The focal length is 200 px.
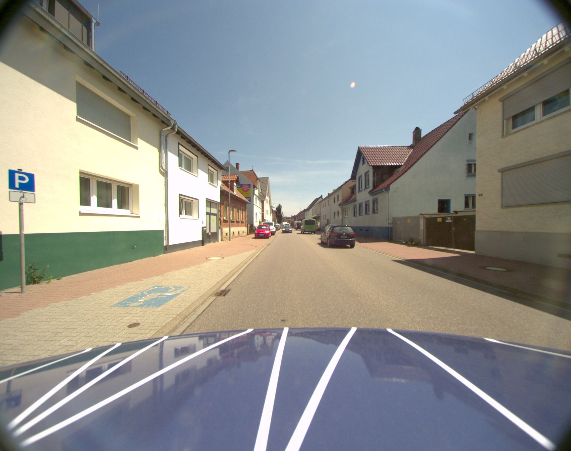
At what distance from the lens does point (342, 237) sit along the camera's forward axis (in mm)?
11996

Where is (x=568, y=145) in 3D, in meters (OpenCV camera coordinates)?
(8.32, -2.41, 5.91)

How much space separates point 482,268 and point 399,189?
10379 millimetres

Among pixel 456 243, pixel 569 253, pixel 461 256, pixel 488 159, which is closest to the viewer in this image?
pixel 569 253

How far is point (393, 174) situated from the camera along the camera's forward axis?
18924 mm

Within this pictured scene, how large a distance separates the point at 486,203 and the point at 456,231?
6.95ft

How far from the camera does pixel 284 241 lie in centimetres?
2000

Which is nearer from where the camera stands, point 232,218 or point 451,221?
point 451,221

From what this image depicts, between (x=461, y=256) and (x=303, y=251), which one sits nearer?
(x=461, y=256)

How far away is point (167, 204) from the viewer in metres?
9.91

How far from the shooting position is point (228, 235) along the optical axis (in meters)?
19.5

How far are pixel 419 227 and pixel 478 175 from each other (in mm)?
4809

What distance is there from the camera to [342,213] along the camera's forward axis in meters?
30.2

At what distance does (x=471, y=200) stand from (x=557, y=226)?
12.4 m

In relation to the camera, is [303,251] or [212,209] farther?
[212,209]

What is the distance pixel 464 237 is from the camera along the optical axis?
31.6 ft

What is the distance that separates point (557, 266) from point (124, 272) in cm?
1376

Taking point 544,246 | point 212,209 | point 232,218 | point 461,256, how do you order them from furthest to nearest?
1. point 232,218
2. point 212,209
3. point 461,256
4. point 544,246

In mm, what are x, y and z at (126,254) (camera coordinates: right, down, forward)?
(-5988, 1017, 7520)

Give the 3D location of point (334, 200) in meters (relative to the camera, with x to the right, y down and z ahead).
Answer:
(8.46, -4.79, 35.74)

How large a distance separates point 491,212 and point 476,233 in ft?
3.65

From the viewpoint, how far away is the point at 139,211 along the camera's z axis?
814 centimetres

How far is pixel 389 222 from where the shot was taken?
53.9 ft
